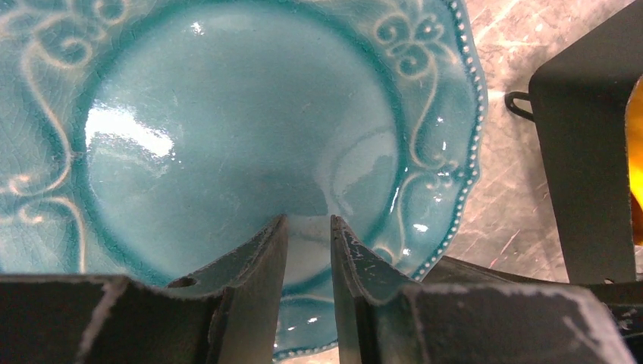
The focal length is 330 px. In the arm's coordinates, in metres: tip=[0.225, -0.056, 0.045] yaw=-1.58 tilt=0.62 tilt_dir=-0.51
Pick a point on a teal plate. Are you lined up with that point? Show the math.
Teal plate: at (204, 117)
Where the gripper would land if lowered straight down: (302, 214)
Offset right in the image ≈ -0.039 m
Offset up in the image ≈ 0.048 m
Image right, in the arm's axes = (cos(yaw), sin(yaw)) = (cos(-1.58), sin(-1.58)) = (-0.009, -1.000)
Image up, in the arm's axes = (-sin(yaw), cos(yaw)) = (1.000, -0.009)
Move = offset right · image right + offset up · image up = -0.039 · (-0.009, -1.000) + 0.048 · (1.000, -0.009) = (0.048, 0.039) m
Target = tip + move = (0.225, -0.056) + (0.048, 0.039) = (0.273, -0.017) m
Distance to move = √(0.048² + 0.039²) = 0.062 m
Lined up (within 0.02 m)? 0.062 ≥ 0.02, so no
